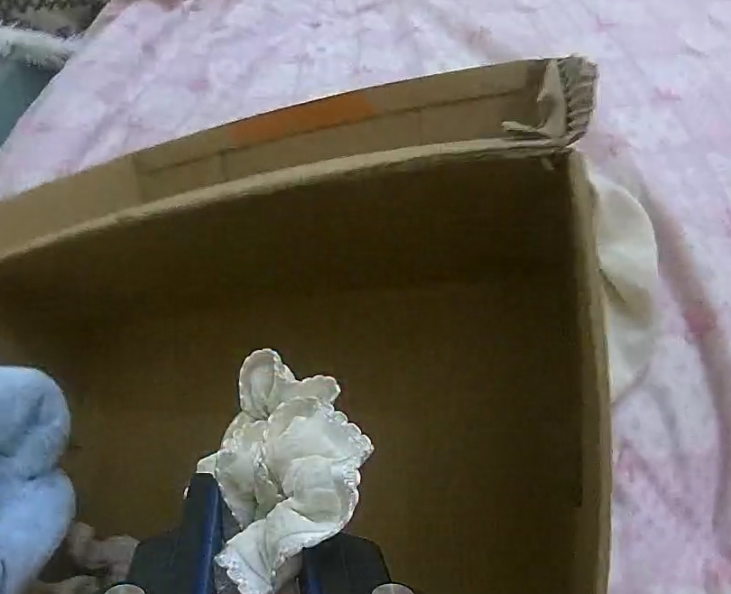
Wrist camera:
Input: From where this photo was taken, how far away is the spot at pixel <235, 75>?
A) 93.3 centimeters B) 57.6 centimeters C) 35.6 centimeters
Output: B
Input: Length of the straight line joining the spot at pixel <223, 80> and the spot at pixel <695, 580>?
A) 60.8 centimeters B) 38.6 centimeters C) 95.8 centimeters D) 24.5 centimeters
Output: A
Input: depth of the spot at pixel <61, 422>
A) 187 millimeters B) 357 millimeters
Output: A
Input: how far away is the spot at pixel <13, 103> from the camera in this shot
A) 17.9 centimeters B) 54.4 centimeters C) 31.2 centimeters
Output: B
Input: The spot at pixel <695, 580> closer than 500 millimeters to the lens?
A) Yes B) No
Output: A
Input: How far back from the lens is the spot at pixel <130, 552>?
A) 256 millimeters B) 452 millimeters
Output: A
